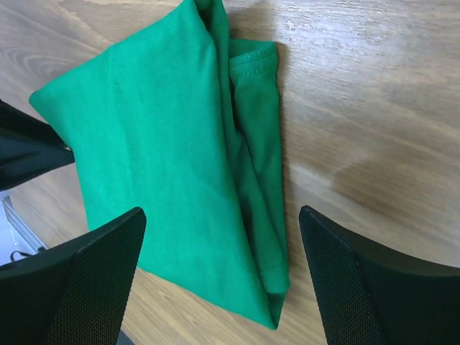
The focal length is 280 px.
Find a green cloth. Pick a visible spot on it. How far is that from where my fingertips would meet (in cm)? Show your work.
Where the fingertips would meet: at (220, 211), depth ≈ 14.9 cm
Green cloth: at (167, 118), depth ≈ 18.2 cm
Ahead = object depth - fingertip depth = 18.2 - 14.9 = 3.3 cm
Right of the fingertips ≈ -3.6 cm
Down from the fingertips ≈ -5.5 cm
Distance = √(ahead² + right² + down²) = √(3.3² + (-3.6)² + (-5.5)²) = 7.4 cm
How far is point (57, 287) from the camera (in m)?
0.076
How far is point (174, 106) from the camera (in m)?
0.173
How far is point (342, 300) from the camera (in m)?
0.091
